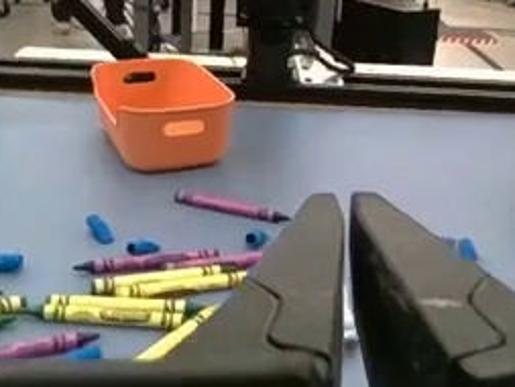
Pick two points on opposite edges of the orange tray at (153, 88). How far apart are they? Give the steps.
Real size ≈ 11.8 cm
Opposite edges: (100, 119), (231, 107)
Size in pixels = sqrt((231 - 100)^2 + (119 - 107)^2) = 132 px
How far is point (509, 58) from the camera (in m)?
4.386
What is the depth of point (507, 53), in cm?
450.7
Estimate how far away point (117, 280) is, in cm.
39.9
